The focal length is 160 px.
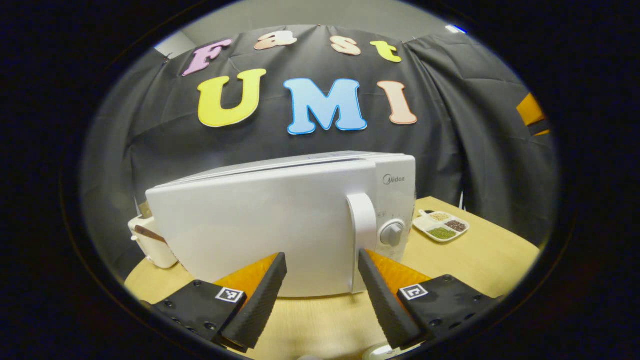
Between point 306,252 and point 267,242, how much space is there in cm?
4.7

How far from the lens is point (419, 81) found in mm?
683

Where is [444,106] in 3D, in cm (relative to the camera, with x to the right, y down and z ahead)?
(79.8, -55.0, 67.6)

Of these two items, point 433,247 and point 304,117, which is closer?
point 433,247

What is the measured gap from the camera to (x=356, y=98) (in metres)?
0.65

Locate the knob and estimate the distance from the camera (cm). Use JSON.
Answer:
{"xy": [392, 233], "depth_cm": 19.3}

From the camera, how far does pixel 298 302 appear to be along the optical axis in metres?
0.21

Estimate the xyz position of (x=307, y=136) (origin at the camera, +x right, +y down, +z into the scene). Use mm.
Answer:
(-51, -210, 624)

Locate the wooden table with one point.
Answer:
(480, 260)

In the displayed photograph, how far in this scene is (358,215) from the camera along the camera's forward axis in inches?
5.61

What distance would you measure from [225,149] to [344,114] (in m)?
0.53

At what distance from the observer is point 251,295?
2.65 inches

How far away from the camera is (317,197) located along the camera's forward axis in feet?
0.52

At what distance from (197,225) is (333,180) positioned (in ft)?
0.60

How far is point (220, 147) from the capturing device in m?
0.54

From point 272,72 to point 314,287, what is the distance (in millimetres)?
889

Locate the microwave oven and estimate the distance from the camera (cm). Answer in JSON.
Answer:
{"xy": [280, 220], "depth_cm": 16.1}

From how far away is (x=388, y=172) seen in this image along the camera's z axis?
0.608 ft

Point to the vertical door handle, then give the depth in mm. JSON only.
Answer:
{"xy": [362, 235], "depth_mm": 142}

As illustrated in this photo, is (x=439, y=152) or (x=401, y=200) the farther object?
(x=439, y=152)

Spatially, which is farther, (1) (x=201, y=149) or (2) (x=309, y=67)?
(2) (x=309, y=67)
